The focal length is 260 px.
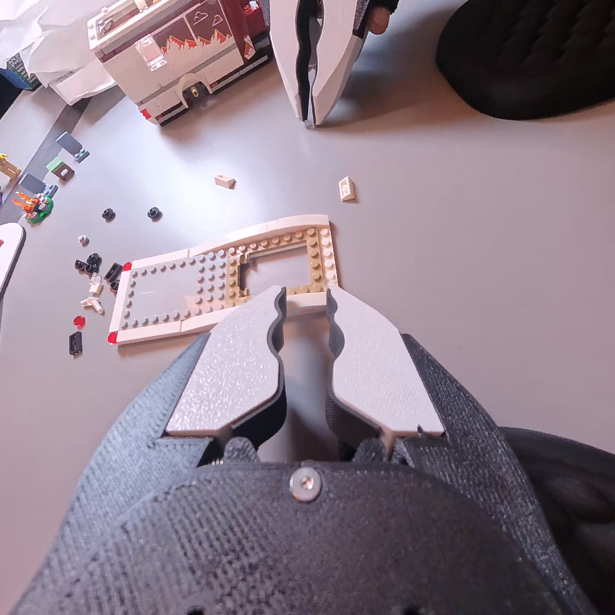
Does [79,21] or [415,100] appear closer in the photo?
[415,100]

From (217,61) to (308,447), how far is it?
1.104 feet

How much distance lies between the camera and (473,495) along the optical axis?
0.170 feet

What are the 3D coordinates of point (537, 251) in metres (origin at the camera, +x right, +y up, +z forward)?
(0.120, 0.029, 0.135)

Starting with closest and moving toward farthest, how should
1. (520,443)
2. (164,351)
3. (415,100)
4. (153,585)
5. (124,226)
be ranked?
(153,585) < (520,443) < (164,351) < (415,100) < (124,226)

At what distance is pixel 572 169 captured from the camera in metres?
0.146

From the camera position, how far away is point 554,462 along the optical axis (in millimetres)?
92

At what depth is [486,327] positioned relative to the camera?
129mm

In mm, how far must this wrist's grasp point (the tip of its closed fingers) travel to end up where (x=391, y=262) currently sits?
55

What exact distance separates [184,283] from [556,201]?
230 mm

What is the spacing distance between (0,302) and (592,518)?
0.405m

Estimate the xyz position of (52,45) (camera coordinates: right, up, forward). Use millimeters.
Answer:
(-299, 307, 303)

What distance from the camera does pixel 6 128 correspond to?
0.370 metres

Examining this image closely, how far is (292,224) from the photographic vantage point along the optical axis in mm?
169

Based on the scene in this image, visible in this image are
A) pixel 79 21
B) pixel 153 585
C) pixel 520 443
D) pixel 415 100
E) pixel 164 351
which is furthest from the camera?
pixel 79 21

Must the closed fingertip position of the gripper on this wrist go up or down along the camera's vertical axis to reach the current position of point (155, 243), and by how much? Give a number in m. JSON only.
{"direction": "up", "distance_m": 0.043}

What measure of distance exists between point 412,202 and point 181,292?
0.165 m

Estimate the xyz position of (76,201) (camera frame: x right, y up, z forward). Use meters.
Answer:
(-0.233, 0.107, 0.261)

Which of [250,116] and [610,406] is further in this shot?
[250,116]

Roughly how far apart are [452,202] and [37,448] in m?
0.307

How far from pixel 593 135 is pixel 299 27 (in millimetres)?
194

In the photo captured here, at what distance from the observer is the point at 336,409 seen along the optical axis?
72 millimetres

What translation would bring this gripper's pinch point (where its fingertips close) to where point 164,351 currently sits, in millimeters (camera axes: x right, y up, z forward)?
(-94, -38, 27)

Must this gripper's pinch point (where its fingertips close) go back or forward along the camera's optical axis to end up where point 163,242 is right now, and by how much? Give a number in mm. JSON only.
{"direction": "forward", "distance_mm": 64}

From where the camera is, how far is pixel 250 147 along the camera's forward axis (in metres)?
0.223

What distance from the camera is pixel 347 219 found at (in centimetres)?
17.2

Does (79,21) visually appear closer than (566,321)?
No
